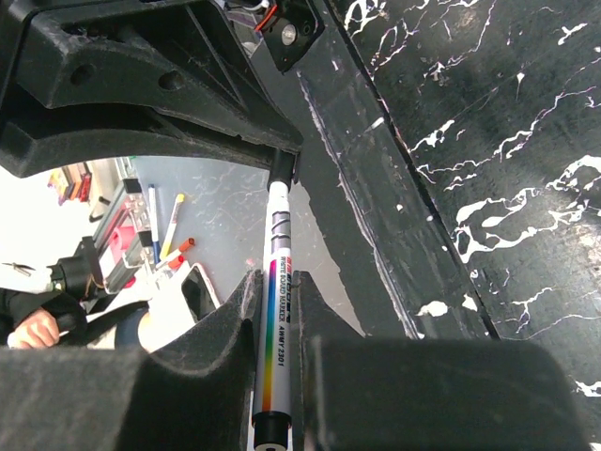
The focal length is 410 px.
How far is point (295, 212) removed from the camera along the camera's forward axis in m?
0.446

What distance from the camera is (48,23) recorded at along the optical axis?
0.104 metres

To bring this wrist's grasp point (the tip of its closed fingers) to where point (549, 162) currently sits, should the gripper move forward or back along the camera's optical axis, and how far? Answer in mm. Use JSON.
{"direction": "forward", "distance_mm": 113}

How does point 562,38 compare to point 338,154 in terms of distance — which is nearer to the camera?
point 562,38

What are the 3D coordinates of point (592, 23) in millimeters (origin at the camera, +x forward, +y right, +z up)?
(239, 172, 119)

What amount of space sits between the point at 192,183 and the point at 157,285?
0.245m

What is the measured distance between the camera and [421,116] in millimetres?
325

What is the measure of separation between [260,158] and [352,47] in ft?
0.748

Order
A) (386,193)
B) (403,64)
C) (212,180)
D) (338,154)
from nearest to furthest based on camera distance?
(403,64) → (386,193) → (338,154) → (212,180)

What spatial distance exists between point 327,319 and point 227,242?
475 millimetres

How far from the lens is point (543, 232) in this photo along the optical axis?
0.269 meters

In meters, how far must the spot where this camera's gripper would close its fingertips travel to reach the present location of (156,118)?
0.079

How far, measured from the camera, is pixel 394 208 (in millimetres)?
355

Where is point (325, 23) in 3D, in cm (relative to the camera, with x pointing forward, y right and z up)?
(38.7, 2.4, 19.2)

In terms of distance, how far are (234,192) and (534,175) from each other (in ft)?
1.163

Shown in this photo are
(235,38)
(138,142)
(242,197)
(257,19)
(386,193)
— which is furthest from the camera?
(242,197)

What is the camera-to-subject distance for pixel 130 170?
78.3cm

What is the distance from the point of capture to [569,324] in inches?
10.38

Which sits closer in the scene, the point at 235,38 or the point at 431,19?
the point at 235,38

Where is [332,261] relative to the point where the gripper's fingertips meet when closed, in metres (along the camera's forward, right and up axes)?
(0.264, 0.041, -0.018)

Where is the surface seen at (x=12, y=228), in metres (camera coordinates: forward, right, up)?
(1.968, -1.407, -0.017)

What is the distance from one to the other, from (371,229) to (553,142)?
0.530 feet

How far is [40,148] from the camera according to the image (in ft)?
0.421

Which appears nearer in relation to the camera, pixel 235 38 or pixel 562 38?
pixel 235 38

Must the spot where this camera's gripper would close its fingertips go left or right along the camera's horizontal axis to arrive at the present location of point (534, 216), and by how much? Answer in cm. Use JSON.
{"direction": "right", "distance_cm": 16.6}

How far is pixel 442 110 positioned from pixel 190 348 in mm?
291

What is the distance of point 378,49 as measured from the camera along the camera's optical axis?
1.137ft
